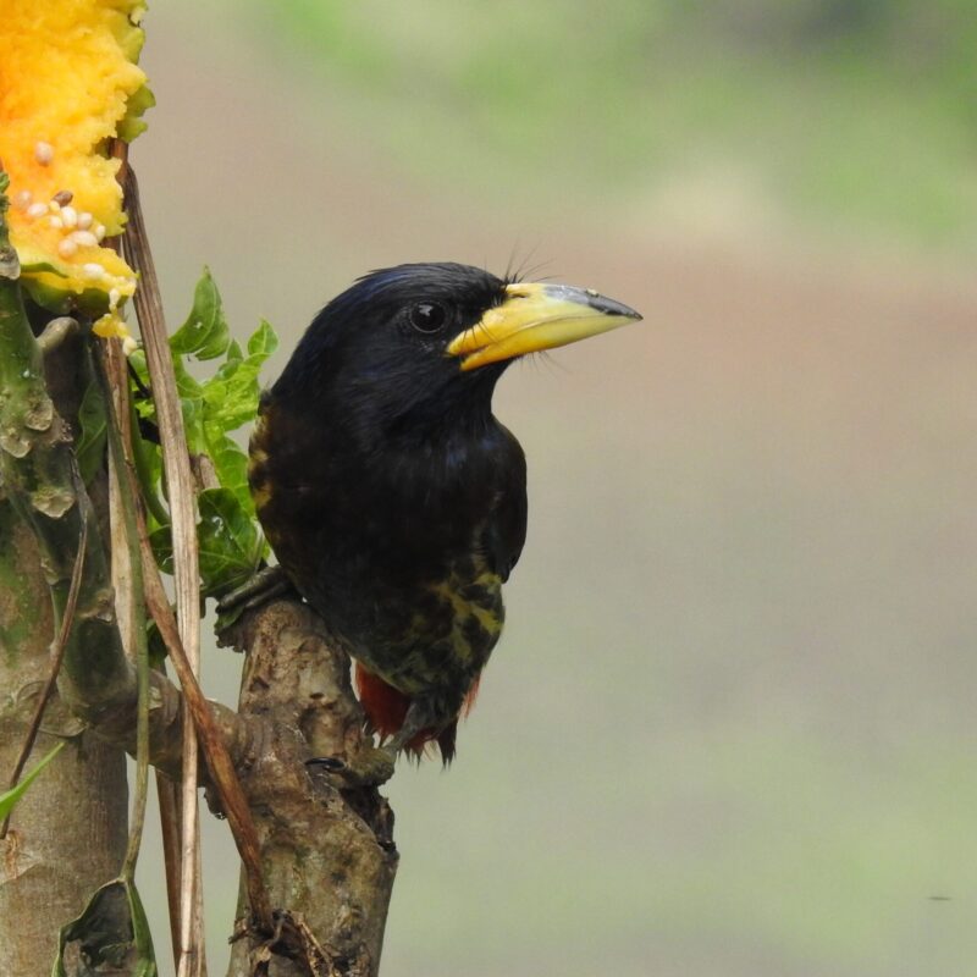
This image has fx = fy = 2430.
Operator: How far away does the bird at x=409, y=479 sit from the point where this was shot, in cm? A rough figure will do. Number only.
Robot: 50
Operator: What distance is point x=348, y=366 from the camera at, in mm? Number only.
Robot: 498
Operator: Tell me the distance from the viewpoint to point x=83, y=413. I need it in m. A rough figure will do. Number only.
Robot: 0.40
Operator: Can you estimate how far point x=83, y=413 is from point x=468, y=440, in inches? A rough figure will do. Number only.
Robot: 5
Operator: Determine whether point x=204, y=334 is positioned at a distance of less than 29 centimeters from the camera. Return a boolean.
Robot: False
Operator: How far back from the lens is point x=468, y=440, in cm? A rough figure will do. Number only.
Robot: 51
